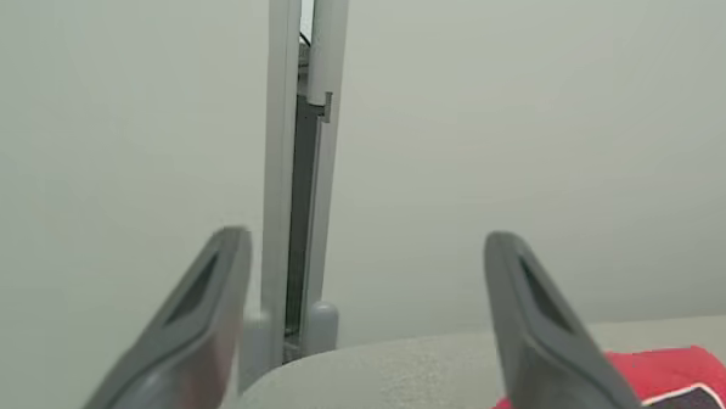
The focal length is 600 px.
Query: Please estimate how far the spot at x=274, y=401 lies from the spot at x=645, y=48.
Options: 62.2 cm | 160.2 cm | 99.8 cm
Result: 62.2 cm
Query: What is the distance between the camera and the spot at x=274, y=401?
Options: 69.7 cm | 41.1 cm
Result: 41.1 cm
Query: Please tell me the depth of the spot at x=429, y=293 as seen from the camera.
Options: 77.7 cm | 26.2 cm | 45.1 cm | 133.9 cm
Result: 77.7 cm
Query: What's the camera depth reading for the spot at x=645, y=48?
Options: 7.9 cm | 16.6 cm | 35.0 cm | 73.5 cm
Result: 73.5 cm
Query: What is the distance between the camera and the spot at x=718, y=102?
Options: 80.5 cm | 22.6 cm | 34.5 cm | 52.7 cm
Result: 80.5 cm
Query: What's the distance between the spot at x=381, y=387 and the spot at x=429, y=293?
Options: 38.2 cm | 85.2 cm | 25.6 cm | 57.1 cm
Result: 38.2 cm
